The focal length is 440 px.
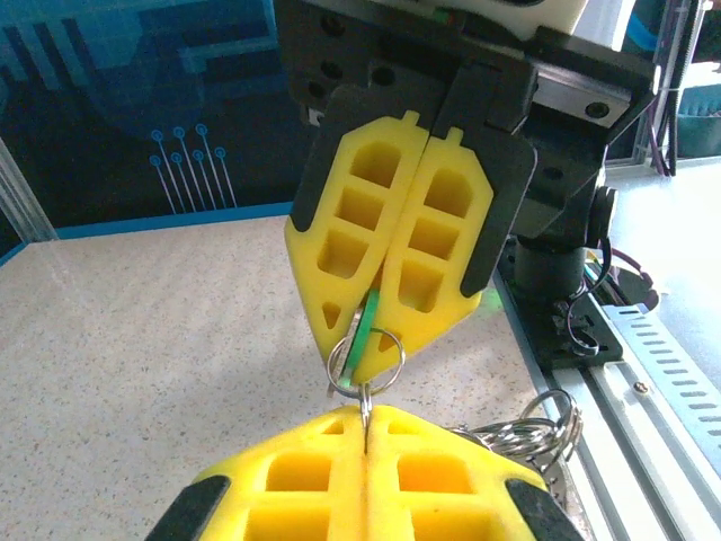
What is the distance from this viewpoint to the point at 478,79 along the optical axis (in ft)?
0.346

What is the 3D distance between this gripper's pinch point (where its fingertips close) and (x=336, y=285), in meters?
0.034

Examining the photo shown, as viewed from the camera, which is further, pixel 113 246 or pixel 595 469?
pixel 113 246

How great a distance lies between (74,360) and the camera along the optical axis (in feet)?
1.487

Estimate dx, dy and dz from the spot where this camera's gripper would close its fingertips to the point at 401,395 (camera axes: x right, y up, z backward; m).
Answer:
(0.033, -0.069, -0.269)

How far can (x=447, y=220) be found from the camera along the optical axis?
0.343ft

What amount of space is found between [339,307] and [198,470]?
28.8 cm

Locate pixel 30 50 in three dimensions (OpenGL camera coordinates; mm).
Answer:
(-469, 313, -619)

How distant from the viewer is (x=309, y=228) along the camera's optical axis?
0.106m

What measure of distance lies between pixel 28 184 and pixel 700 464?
94.2cm

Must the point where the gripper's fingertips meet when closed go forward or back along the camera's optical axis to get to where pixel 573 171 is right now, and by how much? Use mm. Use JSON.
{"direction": "forward", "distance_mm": 41}

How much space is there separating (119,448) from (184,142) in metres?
0.488

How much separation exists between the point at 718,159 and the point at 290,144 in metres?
0.644

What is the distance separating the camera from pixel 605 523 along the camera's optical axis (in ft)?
0.857

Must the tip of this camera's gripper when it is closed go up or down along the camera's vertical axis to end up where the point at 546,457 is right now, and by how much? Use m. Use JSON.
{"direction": "down", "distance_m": 0.088}

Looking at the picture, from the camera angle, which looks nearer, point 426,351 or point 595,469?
point 595,469

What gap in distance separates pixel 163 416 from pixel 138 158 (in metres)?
0.488

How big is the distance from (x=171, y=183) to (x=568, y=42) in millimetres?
723

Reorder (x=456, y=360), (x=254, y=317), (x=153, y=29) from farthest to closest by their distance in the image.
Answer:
(x=153, y=29) → (x=254, y=317) → (x=456, y=360)

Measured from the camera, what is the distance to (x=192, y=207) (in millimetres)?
752

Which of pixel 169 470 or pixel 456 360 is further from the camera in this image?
pixel 456 360

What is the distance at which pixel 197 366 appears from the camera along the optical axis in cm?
42.3

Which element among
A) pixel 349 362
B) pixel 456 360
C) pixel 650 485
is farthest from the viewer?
pixel 456 360

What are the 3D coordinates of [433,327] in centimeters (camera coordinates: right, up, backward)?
(1.7, -1.4, -10.5)

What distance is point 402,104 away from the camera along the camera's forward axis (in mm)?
108

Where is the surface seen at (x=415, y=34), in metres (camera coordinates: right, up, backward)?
(0.013, 0.058, -0.107)

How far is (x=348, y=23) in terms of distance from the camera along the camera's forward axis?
109 millimetres
